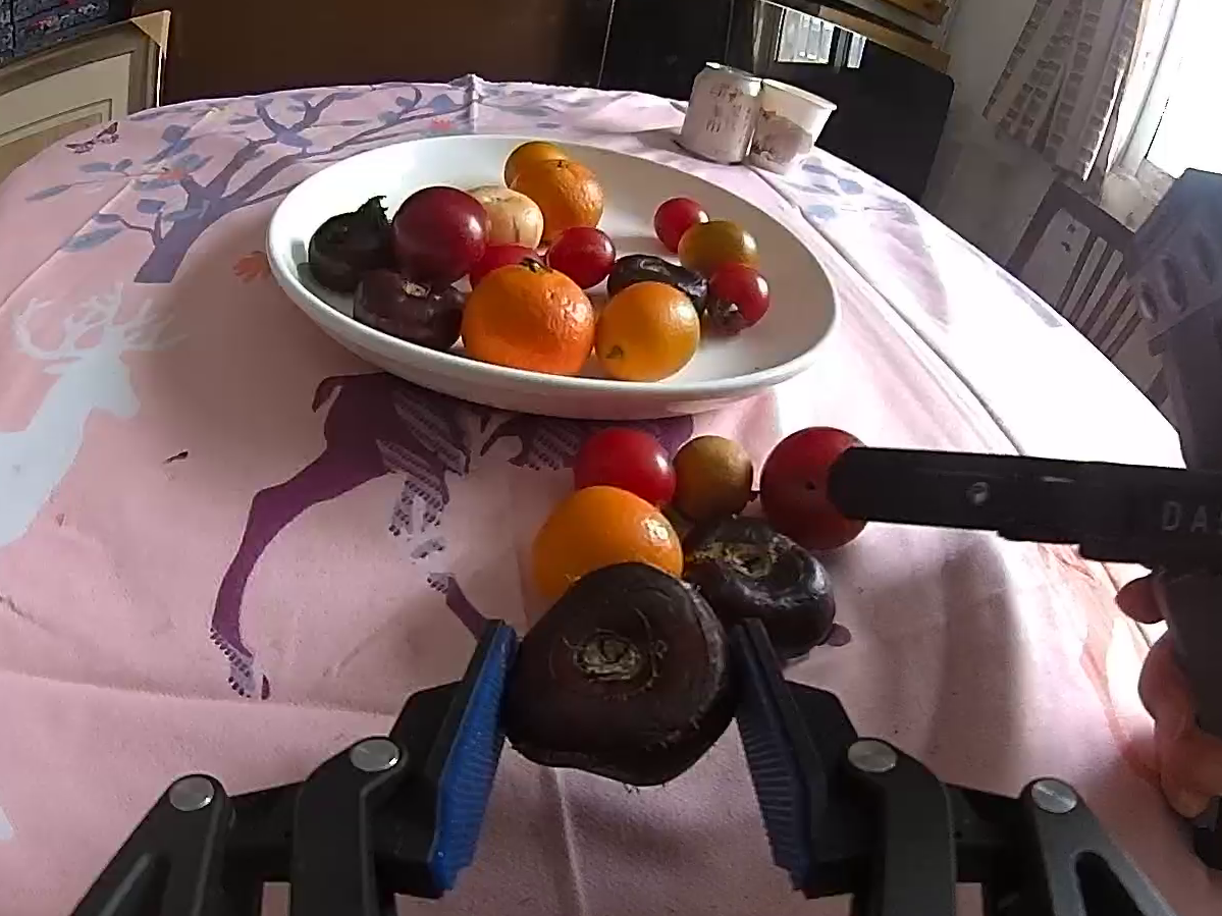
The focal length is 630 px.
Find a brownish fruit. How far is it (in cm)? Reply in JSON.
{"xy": [712, 476], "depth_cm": 18.6}
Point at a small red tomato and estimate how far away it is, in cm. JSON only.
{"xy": [624, 462], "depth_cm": 17.7}
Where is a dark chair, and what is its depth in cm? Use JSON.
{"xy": [1079, 261], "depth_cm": 76.1}
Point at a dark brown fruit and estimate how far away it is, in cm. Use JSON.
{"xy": [619, 668], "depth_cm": 10.3}
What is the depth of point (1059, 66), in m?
0.976
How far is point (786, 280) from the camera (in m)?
0.291
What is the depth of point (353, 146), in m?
0.398
